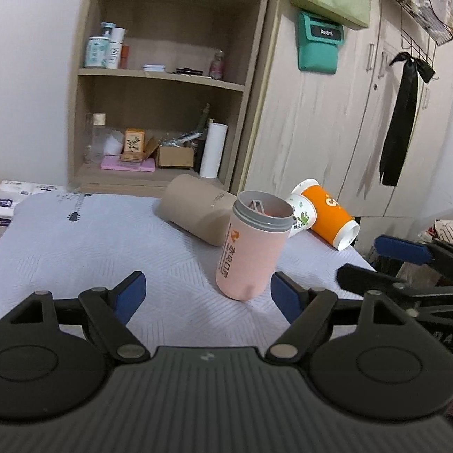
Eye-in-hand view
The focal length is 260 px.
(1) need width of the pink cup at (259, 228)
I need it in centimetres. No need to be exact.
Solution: Side to side, the width of the pink cup at (259, 228) is about 6 centimetres.
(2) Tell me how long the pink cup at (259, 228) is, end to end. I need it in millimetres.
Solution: The longest visible dimension of the pink cup at (259, 228) is 120 millimetres.
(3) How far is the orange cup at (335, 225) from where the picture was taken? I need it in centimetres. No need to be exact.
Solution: Along the camera's viewing axis, the orange cup at (335, 225) is 41 centimetres out.
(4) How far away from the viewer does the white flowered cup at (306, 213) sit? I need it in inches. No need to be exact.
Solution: Looking through the camera, the white flowered cup at (306, 213) is about 16 inches away.
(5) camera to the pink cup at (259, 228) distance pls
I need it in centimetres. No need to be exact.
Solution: The estimated depth of the pink cup at (259, 228) from the camera is 23 centimetres.
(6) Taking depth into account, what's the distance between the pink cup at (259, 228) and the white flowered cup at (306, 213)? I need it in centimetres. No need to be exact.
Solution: The vector from the pink cup at (259, 228) to the white flowered cup at (306, 213) has a length of 21 centimetres.
